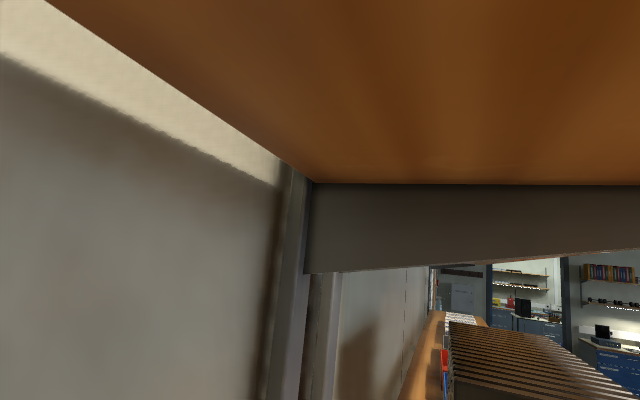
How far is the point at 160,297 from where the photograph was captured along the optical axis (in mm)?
129

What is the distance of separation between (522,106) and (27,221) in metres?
0.143

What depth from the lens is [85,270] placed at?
102mm

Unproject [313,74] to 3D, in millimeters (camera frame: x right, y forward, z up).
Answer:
(-2, 84, 34)

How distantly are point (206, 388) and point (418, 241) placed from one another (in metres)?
0.134

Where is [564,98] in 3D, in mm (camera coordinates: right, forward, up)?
(65, 83, 27)

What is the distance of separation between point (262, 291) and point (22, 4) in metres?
0.168

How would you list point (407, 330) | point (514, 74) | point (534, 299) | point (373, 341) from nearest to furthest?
point (514, 74) → point (373, 341) → point (407, 330) → point (534, 299)

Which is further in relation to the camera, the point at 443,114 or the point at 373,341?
the point at 373,341

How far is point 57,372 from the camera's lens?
0.312 feet

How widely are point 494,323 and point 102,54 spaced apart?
9734 mm

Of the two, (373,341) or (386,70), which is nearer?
(386,70)

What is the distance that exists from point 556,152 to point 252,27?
0.118 m

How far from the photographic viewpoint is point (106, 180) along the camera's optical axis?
0.107 meters

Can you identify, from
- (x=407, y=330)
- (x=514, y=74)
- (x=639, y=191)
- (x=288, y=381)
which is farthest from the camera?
(x=407, y=330)

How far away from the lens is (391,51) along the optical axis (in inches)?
2.81

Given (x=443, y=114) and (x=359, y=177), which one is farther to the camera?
(x=359, y=177)

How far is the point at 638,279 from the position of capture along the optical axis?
458.5cm

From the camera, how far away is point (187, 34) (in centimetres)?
7.3

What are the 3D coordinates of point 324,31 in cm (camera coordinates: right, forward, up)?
(0.1, 6.7, 3.6)

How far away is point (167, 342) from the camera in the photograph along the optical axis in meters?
0.133

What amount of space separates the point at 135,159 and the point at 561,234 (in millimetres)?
194

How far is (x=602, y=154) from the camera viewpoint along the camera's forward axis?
116mm
